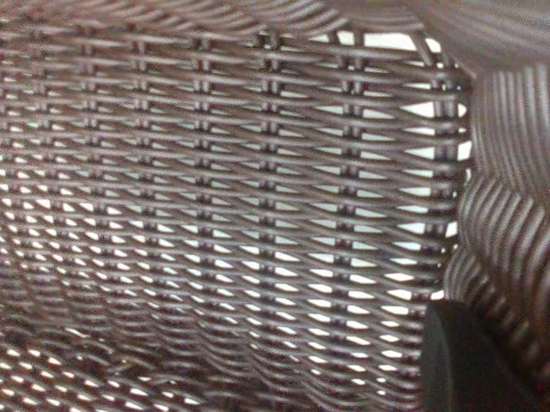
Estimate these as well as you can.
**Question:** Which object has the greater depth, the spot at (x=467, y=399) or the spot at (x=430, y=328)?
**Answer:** the spot at (x=430, y=328)

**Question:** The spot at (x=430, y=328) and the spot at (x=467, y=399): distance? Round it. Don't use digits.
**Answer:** three centimetres

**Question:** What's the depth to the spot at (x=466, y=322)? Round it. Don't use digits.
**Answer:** eleven centimetres

